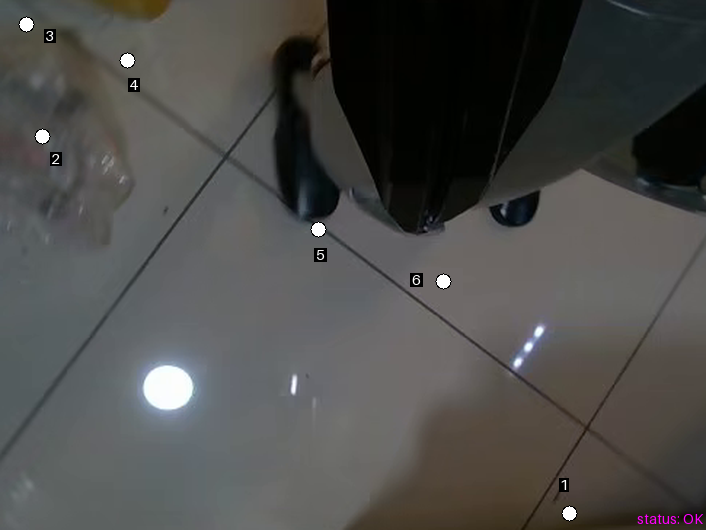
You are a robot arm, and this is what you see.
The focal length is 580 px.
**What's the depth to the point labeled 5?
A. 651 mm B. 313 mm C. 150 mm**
A

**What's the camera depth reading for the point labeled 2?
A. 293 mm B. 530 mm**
B

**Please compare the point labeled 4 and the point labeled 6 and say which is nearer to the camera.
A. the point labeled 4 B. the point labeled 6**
A

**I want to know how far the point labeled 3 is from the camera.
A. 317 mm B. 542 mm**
B

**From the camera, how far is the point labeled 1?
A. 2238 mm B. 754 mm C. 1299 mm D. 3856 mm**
B

